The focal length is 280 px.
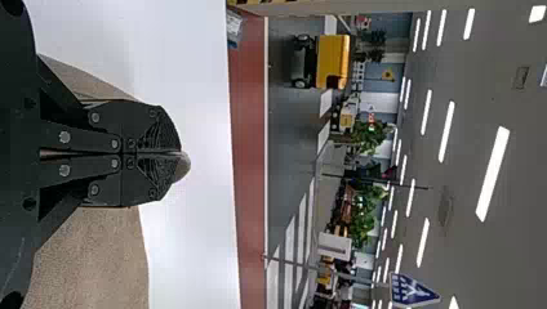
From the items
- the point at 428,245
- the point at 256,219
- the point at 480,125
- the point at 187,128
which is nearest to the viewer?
the point at 187,128

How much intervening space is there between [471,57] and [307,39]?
122.53 inches

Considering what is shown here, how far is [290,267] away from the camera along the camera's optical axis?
519.4 cm

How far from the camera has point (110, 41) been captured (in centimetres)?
31.1

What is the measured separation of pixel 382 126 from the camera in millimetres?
9302

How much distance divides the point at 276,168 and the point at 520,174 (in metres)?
2.728

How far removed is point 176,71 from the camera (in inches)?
16.29

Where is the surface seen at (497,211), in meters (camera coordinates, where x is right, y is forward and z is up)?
(2.687, 3.323, -0.705)

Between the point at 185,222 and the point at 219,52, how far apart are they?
314 millimetres

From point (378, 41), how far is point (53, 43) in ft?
45.413

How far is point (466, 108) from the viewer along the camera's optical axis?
4784 mm

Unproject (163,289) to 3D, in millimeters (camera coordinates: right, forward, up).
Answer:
(-176, 441, -216)

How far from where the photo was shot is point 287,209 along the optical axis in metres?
4.583

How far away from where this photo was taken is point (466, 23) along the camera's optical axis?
5319 mm

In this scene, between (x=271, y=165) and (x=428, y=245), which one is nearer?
(x=271, y=165)

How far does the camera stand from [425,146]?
7.686 meters

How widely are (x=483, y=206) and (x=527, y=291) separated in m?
1.246

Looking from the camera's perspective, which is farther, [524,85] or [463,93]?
[463,93]

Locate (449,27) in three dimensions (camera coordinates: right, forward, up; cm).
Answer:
(412.3, 648.5, 295.5)

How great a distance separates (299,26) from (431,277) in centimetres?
550.3

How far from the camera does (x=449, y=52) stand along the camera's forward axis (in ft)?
20.501

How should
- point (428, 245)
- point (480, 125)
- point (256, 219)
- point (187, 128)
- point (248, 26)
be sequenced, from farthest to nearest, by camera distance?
1. point (428, 245)
2. point (480, 125)
3. point (256, 219)
4. point (248, 26)
5. point (187, 128)

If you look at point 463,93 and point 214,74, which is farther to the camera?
point 463,93
